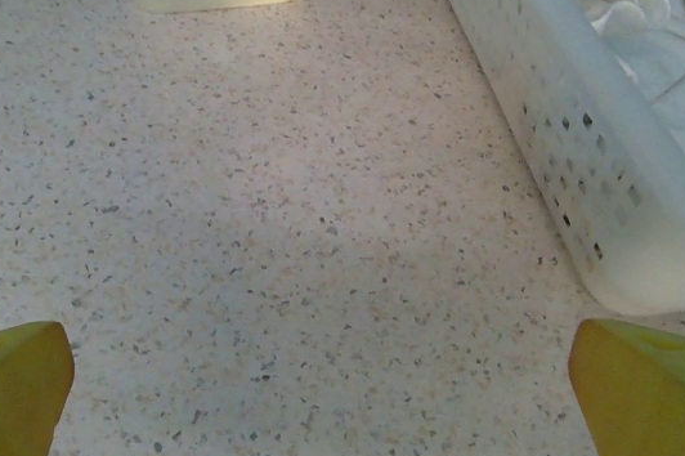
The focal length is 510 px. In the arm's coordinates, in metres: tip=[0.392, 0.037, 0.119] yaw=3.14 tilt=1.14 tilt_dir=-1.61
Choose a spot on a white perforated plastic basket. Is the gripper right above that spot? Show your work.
White perforated plastic basket: at (542, 104)
Spot straight below the gripper: (297, 449)
Gap right in the picture ≈ 0.097 m
Gap up in the picture ≈ 0.117 m
Picture right, in the arm's axes = (cos(yaw), sin(yaw)) = (cos(3.14), sin(3.14)) = (-1.000, 0.002)
Picture up, in the arm's axes = (-sin(yaw), cos(yaw)) = (-0.002, -1.000)
Move = gap right × picture right + gap up × picture up = 0.097 × (-1.000, 0.002) + 0.117 × (-0.002, -1.000) = (-0.097, -0.117) m
Target = tip + move = (0.392, 0.037) + (-0.097, -0.117) = (0.295, -0.080) m
Length of the move = √((-0.097)² + (-0.117)²) = 0.152 m
Lined up (within 0.02 m)? 0.152 ≥ 0.02, so no
